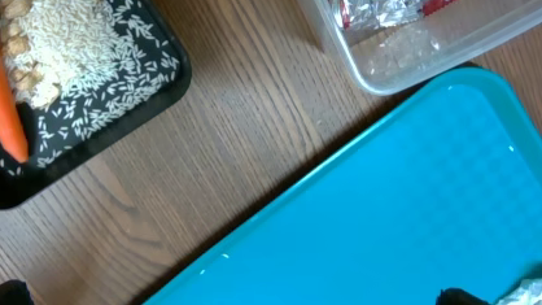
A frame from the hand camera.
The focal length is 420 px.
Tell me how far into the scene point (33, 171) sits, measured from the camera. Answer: 320 mm
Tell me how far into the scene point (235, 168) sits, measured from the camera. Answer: 349 mm
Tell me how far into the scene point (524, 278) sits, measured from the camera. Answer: 425 mm
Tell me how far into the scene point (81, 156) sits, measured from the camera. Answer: 316 mm
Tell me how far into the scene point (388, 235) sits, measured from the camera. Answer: 387 mm
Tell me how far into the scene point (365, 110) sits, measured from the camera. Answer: 351 mm
